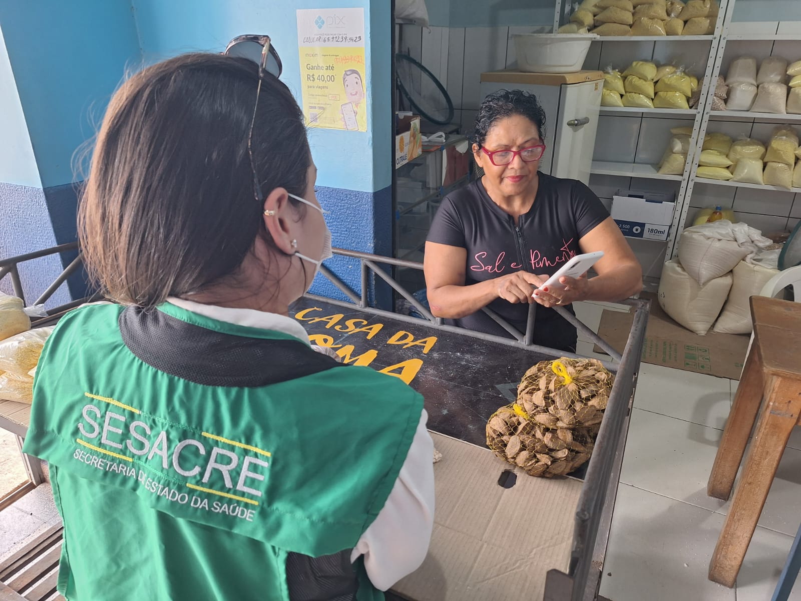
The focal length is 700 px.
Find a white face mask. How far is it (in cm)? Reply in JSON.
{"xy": [326, 244], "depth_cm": 77.8}
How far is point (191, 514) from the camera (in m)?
0.611
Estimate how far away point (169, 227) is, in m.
0.603
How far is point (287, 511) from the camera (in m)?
0.594
